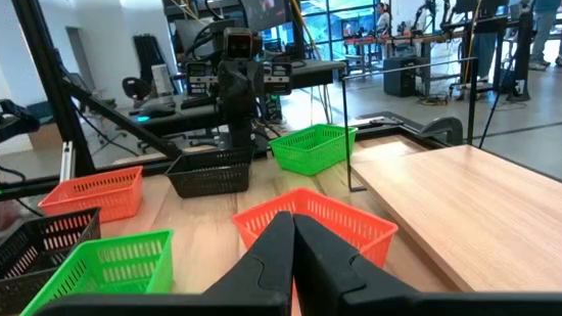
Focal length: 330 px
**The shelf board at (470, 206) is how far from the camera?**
Depth: 379 millimeters.

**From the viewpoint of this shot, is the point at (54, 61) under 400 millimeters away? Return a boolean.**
false

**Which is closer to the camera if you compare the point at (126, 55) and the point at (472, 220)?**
It's the point at (472, 220).

